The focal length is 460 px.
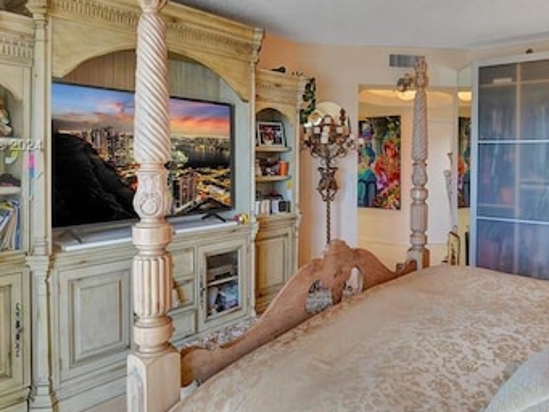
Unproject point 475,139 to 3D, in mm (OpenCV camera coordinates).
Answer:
(1892, -624, 4036)

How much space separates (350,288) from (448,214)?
478 centimetres

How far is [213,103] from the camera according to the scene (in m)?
3.51

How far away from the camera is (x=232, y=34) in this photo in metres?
3.26

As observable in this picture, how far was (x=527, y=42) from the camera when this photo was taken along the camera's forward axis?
12.7ft

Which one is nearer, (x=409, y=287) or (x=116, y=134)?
(x=409, y=287)

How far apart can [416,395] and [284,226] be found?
280cm

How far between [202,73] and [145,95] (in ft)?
7.11

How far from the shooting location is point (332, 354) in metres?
1.46

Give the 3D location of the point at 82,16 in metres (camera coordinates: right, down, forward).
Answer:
(-1.02, -1.04, 2.59)

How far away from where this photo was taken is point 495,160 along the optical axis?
3.98 metres

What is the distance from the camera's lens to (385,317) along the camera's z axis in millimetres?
1747

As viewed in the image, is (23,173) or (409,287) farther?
(23,173)

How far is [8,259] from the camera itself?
8.43 feet

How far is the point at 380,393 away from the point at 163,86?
1.10 metres

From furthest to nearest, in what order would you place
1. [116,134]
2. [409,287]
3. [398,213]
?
[398,213] > [116,134] > [409,287]

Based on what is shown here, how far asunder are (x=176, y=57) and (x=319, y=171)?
177 centimetres

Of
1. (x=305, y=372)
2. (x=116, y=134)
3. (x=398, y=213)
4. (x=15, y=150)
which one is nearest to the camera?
(x=305, y=372)

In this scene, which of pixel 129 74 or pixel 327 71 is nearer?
pixel 129 74

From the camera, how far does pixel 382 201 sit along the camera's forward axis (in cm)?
668

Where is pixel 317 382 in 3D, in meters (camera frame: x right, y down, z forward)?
(0.13, 0.47, 1.31)

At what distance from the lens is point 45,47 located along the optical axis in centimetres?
250

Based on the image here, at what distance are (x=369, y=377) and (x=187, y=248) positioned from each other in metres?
2.09
